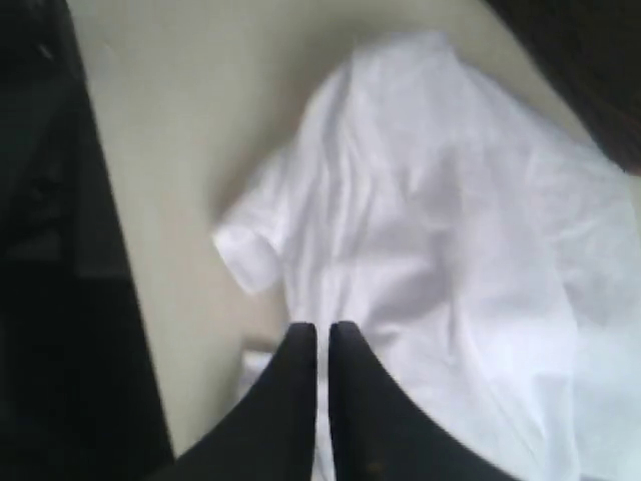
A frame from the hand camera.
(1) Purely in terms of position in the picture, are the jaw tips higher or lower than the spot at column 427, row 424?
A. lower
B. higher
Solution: B. higher
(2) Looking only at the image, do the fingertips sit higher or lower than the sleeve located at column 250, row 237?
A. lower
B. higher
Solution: A. lower
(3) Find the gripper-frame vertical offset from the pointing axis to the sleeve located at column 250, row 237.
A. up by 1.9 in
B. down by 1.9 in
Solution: B. down by 1.9 in
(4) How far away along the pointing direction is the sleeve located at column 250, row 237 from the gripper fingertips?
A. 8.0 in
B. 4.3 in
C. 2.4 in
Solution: A. 8.0 in
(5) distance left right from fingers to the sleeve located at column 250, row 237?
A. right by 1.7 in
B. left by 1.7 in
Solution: B. left by 1.7 in
